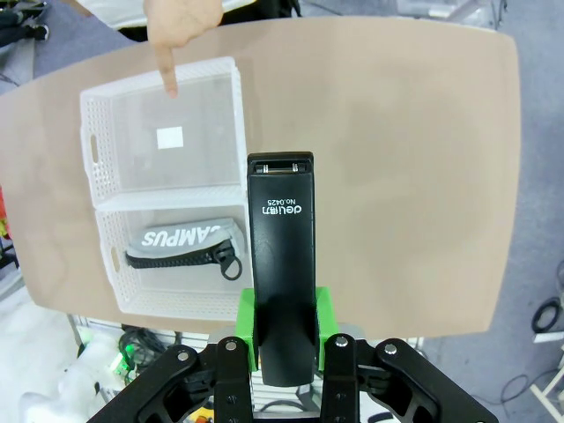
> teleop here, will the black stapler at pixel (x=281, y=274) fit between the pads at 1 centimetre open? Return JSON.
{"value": false}
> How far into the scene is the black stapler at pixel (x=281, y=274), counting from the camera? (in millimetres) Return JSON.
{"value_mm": 124}
